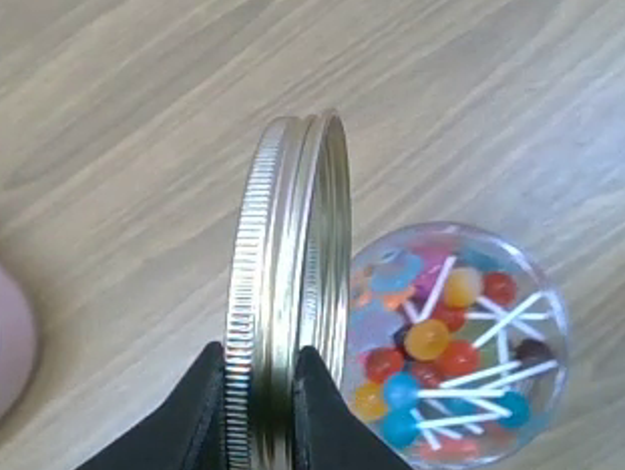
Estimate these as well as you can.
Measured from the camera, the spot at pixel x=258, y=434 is 128 millimeters away.
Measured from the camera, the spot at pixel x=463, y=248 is 296 millimeters away.
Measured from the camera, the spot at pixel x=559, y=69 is 325 millimeters away.
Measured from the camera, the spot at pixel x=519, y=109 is 325 millimeters away.
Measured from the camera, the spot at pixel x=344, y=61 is 339 millimeters away.
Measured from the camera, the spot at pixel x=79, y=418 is 328 millimeters away.
